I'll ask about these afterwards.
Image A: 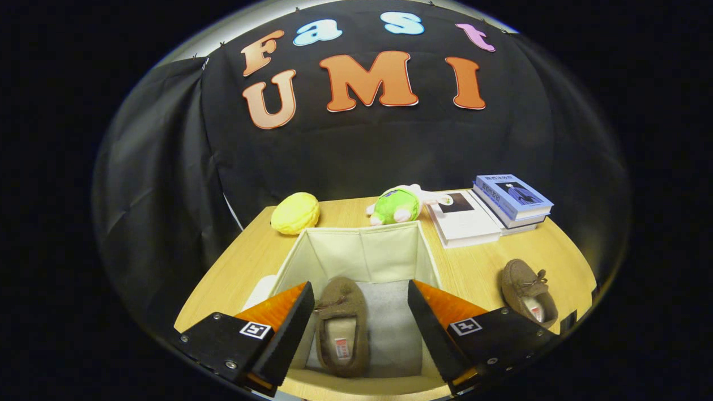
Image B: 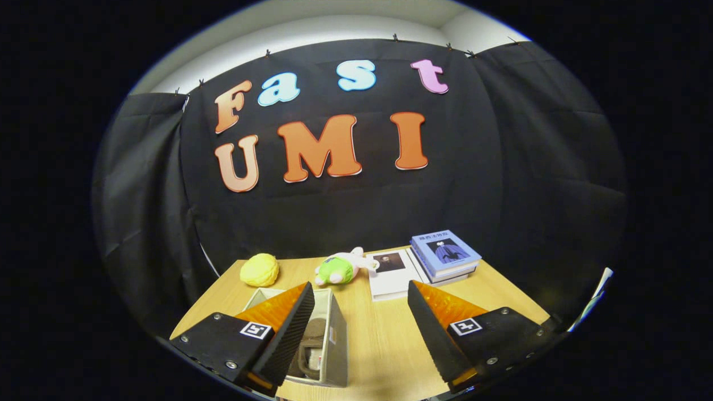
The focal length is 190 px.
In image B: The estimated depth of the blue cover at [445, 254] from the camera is 48.3 centimetres.
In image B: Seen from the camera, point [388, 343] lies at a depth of 29.2 centimetres.
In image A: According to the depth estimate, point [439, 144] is 65.5 centimetres from the camera.
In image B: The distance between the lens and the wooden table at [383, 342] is 29.8 centimetres.
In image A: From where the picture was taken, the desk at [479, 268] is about 31.0 centimetres away.
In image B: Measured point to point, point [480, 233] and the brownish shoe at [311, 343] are 97.8 centimetres apart.
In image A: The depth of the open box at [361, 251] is 29.4 centimetres.
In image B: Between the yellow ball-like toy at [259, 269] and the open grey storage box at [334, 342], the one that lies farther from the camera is the yellow ball-like toy.
